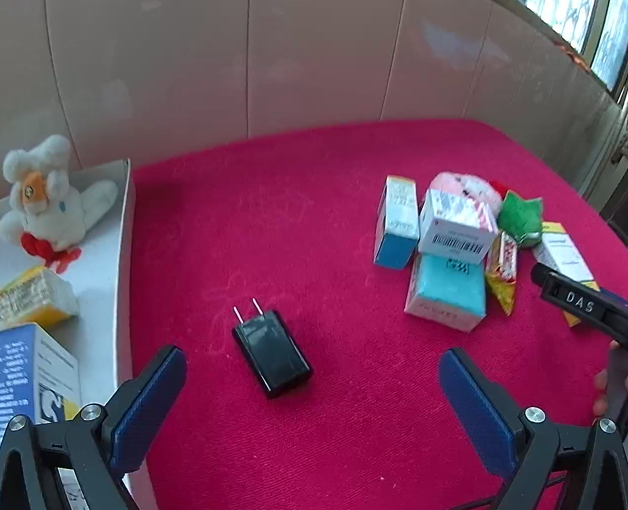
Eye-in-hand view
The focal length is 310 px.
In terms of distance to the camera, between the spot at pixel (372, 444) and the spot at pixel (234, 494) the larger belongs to the spot at pixel (372, 444).
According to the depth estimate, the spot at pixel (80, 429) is five centimetres from the camera.
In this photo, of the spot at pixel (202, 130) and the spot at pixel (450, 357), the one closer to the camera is the spot at pixel (450, 357).
